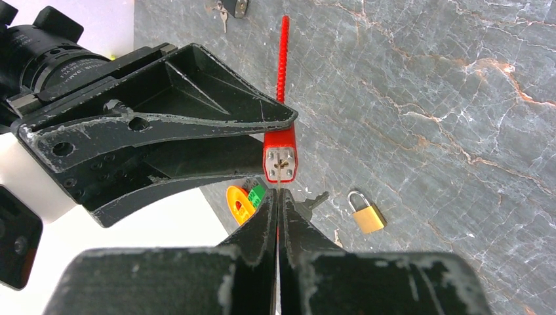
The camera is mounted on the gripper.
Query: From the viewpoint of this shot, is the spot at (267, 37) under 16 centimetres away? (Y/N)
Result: N
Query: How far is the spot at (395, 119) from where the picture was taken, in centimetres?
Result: Roughly 29.7 centimetres from the viewpoint.
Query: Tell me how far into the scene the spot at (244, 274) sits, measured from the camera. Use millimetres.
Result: Depth: 41 millimetres.
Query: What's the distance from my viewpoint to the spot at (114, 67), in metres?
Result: I'd say 0.154 metres.
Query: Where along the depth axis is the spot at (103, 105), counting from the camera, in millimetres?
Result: Roughly 140 millimetres from the viewpoint.
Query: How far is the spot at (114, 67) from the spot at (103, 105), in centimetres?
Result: Approximately 2.7 centimetres.
